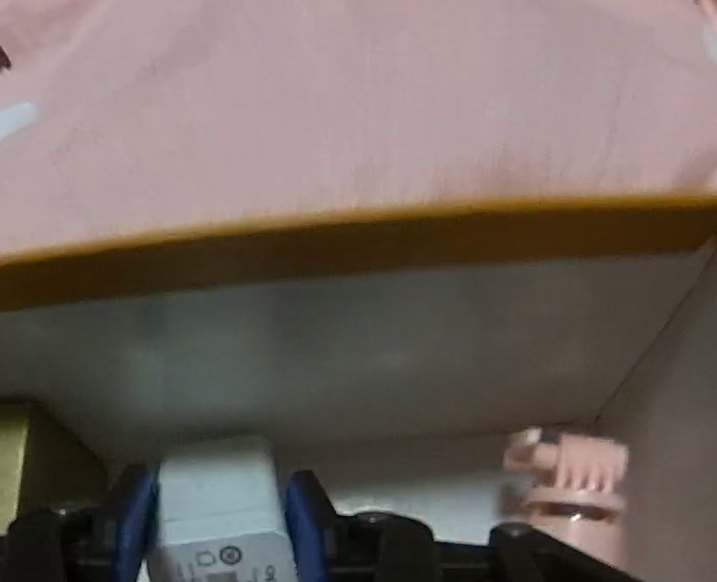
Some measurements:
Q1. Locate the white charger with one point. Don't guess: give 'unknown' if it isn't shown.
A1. [224, 546]

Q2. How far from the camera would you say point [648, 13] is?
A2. 25.8 centimetres

